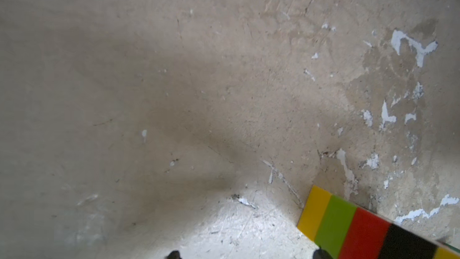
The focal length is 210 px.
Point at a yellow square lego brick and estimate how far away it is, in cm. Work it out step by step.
Location: (319, 198)
Opposite edges: (305, 234), (322, 189)
Size in the image = √((322 − 305)² + (234 − 189)²) = 48 px
Actual size ≈ 3.1 cm
Distance = focal length × actual size / size in the image = 210 × 3.1 / 48 = 13.6 cm
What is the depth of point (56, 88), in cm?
9.2
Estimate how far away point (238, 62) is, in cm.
12.1
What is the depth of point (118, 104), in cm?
10.1
